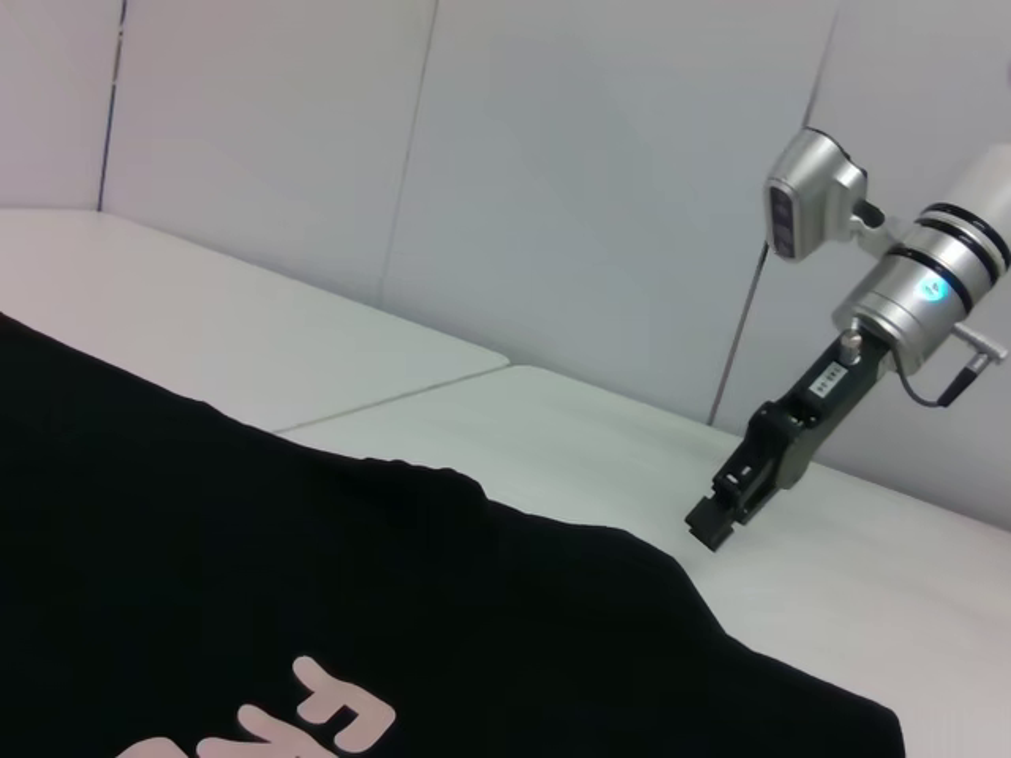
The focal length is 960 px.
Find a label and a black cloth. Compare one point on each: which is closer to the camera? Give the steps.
Label: pixel (833, 375), depth ≈ 54.7 cm
Black cloth: pixel (187, 551), depth ≈ 44.4 cm
Comparison: 44.4 < 54.7
Closer to the camera: black cloth
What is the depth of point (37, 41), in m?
1.000
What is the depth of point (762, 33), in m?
0.825
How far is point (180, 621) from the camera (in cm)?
39.1
